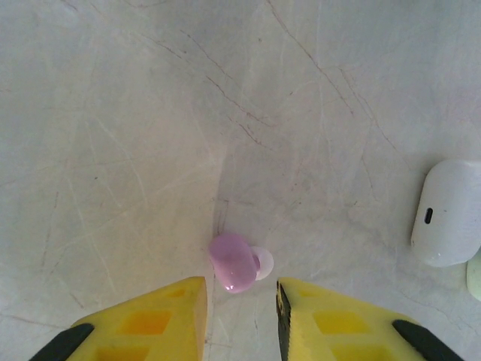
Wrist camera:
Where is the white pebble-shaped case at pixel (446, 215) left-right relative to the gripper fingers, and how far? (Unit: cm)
Just about 10.3 centimeters to the right.
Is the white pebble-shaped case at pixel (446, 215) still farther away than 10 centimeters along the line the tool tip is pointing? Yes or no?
No.
